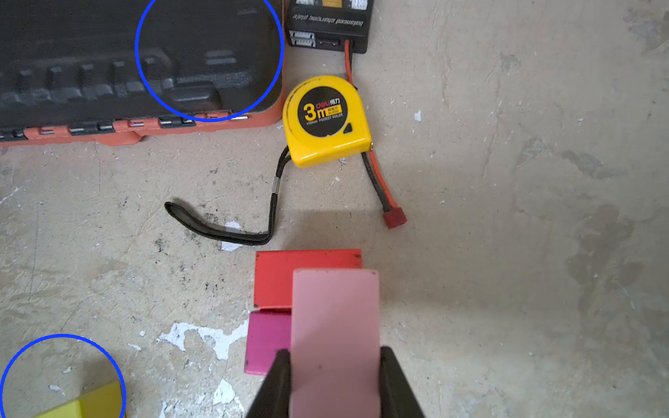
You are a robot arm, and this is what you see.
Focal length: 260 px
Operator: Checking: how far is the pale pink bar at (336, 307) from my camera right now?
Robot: Approx. 3.6 in.
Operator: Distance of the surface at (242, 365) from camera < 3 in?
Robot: No.
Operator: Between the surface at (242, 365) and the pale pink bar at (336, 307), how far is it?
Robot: Approx. 4.9 in.
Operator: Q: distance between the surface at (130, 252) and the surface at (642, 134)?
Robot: Approx. 15.3 in.
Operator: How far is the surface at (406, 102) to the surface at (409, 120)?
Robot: Approx. 0.6 in.
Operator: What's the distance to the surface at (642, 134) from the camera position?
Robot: Approx. 7.9 in.
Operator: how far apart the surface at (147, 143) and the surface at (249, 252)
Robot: Approx. 4.8 in.
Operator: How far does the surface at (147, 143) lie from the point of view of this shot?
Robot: Approx. 8.4 in.
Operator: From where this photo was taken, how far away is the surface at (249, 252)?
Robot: Approx. 7.5 in.
